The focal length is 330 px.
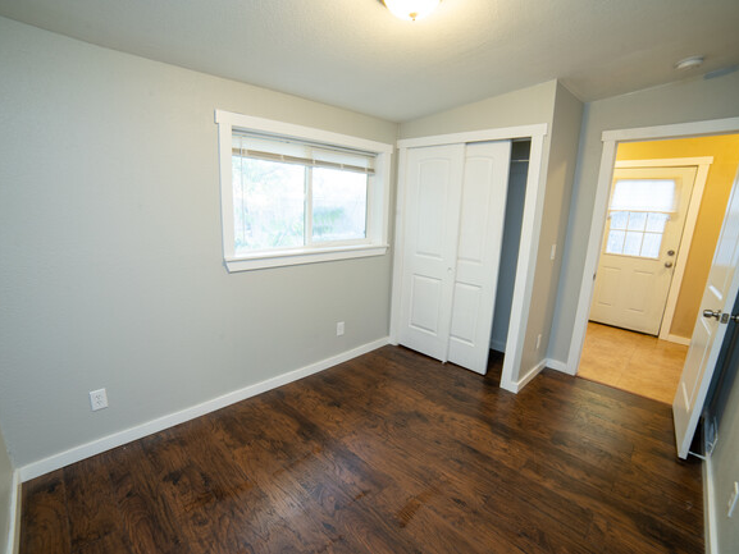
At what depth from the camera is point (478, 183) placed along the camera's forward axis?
2.74 m

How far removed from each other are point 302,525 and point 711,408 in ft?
8.96

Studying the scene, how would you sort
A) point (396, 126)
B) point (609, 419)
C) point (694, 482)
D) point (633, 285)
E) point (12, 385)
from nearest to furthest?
point (12, 385), point (694, 482), point (609, 419), point (396, 126), point (633, 285)

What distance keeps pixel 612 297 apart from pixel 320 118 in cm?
420

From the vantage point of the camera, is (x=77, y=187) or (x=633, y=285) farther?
(x=633, y=285)

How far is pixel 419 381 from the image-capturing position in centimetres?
282

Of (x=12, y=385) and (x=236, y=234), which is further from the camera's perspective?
(x=236, y=234)

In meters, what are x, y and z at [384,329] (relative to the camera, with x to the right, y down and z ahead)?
(0.16, 0.56, 3.51)

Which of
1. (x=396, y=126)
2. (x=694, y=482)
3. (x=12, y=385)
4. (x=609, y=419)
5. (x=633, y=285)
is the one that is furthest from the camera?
(x=633, y=285)

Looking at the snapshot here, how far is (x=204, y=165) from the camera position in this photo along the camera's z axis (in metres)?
2.01

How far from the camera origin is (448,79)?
2.13 meters

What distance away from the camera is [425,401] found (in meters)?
2.55

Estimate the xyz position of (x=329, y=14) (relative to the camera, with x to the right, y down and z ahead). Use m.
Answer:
(-0.17, -1.13, 1.42)

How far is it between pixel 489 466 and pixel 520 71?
2.35 meters

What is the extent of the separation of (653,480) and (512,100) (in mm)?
2505

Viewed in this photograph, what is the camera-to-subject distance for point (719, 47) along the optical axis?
5.92ft

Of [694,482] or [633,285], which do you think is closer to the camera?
[694,482]

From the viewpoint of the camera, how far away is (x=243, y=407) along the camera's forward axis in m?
2.36

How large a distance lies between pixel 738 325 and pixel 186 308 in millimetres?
3483

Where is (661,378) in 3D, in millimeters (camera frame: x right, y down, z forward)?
(2635, 915, 3066)

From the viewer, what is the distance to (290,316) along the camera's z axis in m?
2.64

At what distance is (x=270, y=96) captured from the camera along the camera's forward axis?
7.33ft

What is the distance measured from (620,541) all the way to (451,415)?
1.05 meters
